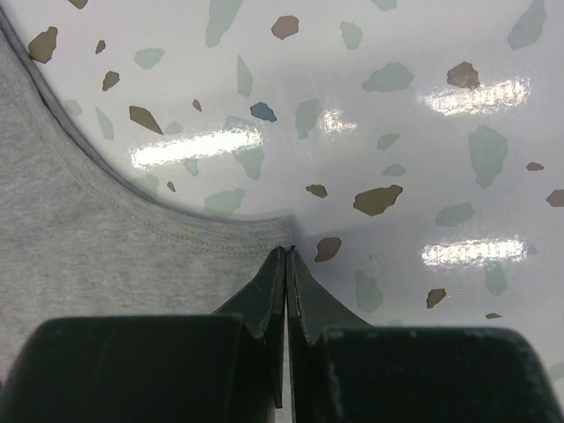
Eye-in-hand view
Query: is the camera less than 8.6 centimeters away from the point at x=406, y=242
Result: No.
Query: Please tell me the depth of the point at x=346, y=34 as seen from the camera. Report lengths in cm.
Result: About 12.4 centimeters.
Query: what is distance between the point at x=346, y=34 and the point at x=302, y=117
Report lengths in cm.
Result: About 3.3 centimeters.
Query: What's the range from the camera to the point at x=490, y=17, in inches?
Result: About 4.4 inches.
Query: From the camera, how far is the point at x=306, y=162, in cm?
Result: About 14.0 centimeters.
